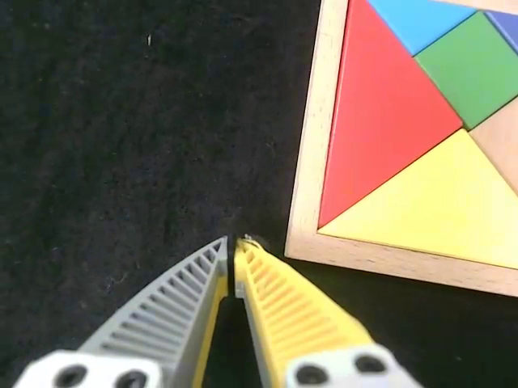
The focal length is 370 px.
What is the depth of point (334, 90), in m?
0.140
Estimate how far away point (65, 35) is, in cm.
14.3
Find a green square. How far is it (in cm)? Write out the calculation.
Position in the image: (472, 65)
Edge pixels: (449, 32), (502, 106)
Span in pixels = √((502 − 449)² + (106 − 32)²) = 91 px
Real span ≈ 3.5 cm
Depth = focal length × real span ÷ span in pixels = 370 × 3.5 ÷ 91 = 14.2 cm
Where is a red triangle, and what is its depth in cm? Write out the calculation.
Position in the image: (392, 115)
Edge pixels: (334, 112), (456, 129)
Span in pixels = √((456 − 334)² + (129 − 112)²) = 123 px
Real span ≈ 4.6 cm
Depth = focal length × real span ÷ span in pixels = 370 × 4.6 ÷ 123 = 13.8 cm
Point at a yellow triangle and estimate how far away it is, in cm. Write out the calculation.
Position in the image: (448, 205)
Edge pixels: (418, 250), (436, 146)
Span in pixels = √((436 − 418)² + (250 − 146)²) = 106 px
Real span ≈ 3.9 cm
Depth = focal length × real span ÷ span in pixels = 370 × 3.9 ÷ 106 = 13.6 cm
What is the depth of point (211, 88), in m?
0.142
